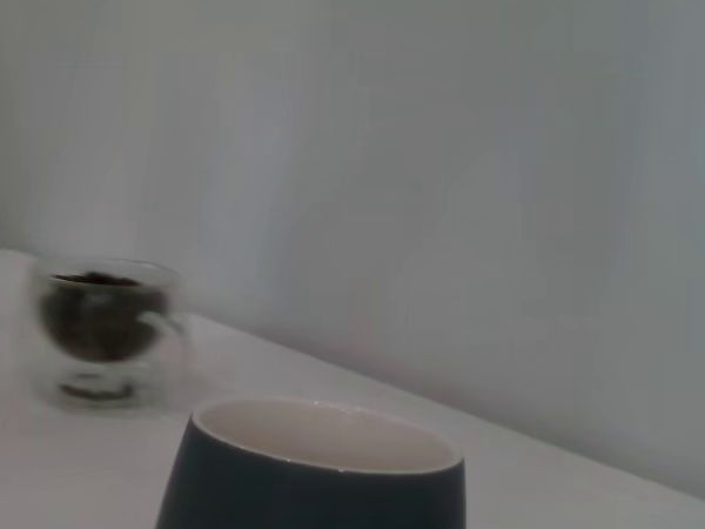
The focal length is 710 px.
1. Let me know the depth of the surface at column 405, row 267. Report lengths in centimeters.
The depth is 53.9 centimeters.
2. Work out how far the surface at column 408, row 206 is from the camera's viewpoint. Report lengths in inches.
The surface at column 408, row 206 sits about 20.9 inches away.
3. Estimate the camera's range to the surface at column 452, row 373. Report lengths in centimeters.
53.2 centimeters or so.
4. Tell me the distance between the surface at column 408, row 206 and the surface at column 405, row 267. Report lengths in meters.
Straight line: 0.047 meters.
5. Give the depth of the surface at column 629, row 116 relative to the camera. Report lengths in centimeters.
It's 43.9 centimeters away.
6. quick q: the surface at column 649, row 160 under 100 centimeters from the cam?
yes
